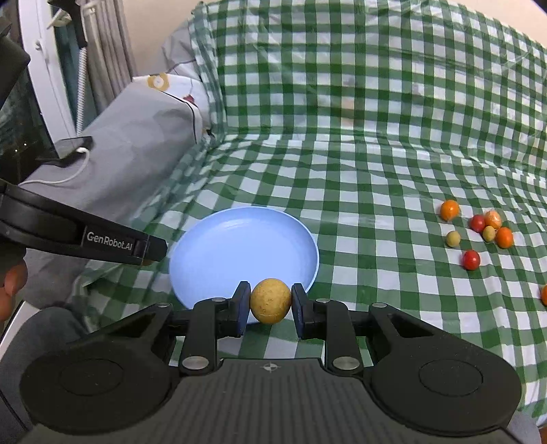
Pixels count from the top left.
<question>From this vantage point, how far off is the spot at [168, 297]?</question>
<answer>30.9 centimetres</answer>
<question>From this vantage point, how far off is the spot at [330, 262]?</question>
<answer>34.1 centimetres</answer>
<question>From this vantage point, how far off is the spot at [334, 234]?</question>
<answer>37.9 centimetres</answer>
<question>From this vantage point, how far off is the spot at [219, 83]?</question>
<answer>56.1 centimetres</answer>
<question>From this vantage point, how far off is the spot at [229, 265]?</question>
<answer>34.3 centimetres</answer>
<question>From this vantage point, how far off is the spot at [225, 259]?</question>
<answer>35.1 centimetres</answer>
